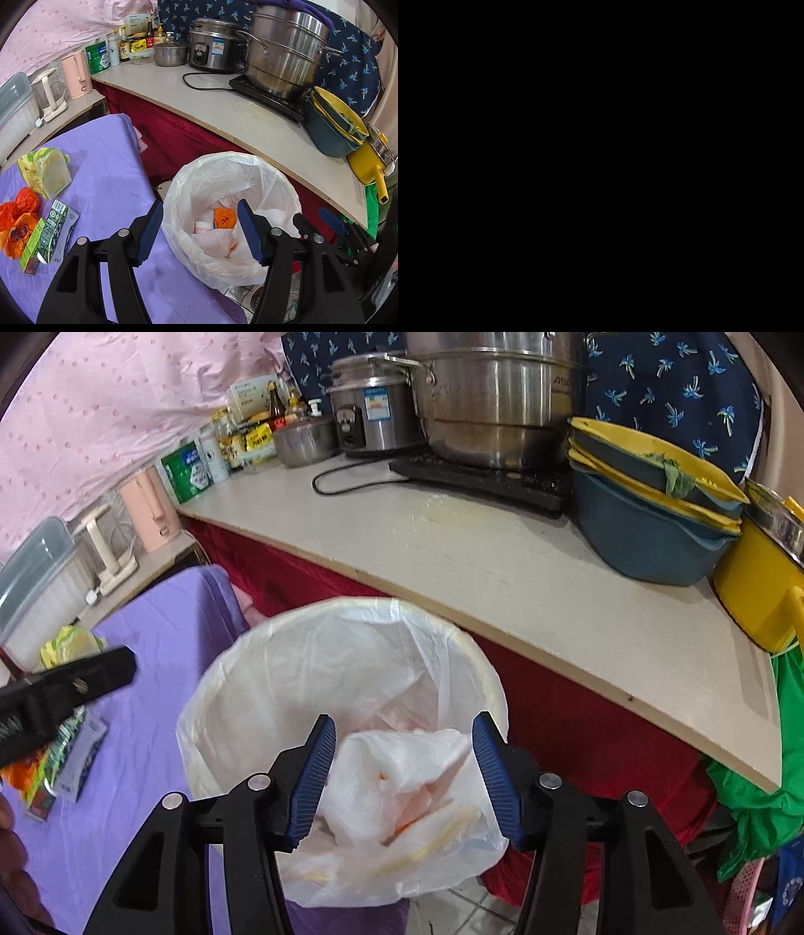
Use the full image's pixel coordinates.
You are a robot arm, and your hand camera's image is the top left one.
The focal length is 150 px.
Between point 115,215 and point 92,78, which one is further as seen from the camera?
point 92,78

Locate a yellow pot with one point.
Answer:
[368, 164]

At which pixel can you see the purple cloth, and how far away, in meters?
(104, 174), 0.285 meters

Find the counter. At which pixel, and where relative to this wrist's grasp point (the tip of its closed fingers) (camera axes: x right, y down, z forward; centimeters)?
[223, 112], offset (6.7, -16.9, 26.9)

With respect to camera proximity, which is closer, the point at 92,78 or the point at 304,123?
the point at 304,123

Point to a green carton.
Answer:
[42,239]

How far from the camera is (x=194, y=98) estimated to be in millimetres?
438

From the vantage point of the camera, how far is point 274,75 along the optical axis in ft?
1.19

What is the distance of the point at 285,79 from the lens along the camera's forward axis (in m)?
0.36

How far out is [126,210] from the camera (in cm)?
24.8

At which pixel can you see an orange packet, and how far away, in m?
[223, 218], 0.417 m

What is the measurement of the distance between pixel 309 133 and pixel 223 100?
0.30m

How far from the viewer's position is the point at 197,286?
0.603 ft

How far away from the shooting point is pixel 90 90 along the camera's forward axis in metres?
0.59

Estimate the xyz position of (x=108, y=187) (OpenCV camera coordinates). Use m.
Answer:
(-0.187, 0.053, 0.268)

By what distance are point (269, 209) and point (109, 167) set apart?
38.5 centimetres

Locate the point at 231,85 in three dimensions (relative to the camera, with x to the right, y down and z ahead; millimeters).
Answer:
(108, -258, 465)

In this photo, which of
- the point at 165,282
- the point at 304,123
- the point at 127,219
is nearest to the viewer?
the point at 165,282

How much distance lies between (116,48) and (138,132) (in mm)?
618

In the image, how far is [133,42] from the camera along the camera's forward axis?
0.68 meters

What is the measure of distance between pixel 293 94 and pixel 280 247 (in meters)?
0.51

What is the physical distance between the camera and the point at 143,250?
0.07 meters

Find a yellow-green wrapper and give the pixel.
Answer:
[45, 172]
